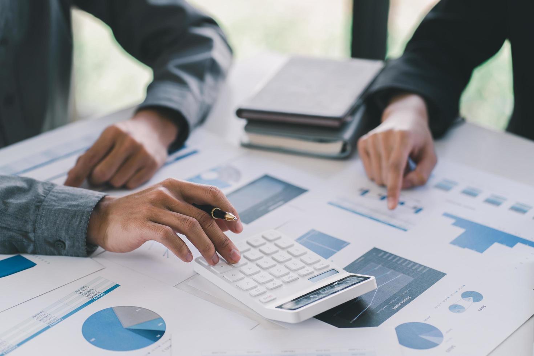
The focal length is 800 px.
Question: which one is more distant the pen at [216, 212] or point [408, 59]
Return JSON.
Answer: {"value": "point [408, 59]"}

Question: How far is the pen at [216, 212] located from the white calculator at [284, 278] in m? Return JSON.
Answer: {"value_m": 0.105}

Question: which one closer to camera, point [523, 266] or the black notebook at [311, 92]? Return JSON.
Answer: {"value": "point [523, 266]"}

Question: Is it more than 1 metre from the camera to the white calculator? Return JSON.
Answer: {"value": false}

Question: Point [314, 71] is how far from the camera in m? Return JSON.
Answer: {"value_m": 1.187}

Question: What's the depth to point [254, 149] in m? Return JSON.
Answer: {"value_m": 1.085}

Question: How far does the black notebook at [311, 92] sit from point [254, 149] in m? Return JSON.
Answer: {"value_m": 0.115}

